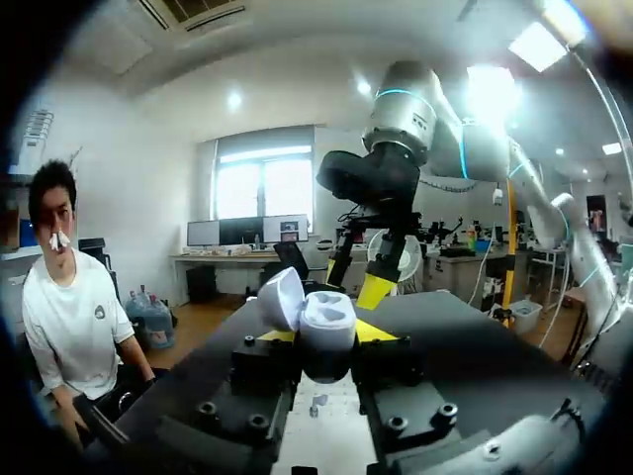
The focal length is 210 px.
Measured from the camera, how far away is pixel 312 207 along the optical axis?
9.592 ft

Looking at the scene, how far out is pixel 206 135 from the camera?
250.5cm

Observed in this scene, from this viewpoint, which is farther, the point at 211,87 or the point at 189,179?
the point at 189,179

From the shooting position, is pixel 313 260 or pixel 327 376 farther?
pixel 313 260

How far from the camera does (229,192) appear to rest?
299.2 cm

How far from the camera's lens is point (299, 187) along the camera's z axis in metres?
2.958

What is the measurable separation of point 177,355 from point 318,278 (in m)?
1.594

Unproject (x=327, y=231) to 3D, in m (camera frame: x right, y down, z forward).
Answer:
(0.030, -0.153, 2.887)

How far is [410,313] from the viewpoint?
501mm

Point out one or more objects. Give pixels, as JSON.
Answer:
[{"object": "case", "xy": [326, 325]}]

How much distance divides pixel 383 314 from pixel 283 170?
9.368ft

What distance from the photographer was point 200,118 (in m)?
2.055

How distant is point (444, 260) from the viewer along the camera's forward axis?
1405mm

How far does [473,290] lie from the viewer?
4.265 ft

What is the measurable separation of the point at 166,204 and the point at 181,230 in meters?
0.466

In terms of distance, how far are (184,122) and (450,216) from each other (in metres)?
4.031

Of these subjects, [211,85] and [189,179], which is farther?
[189,179]

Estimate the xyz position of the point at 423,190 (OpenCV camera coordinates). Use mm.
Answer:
(1412, -743, 2703)
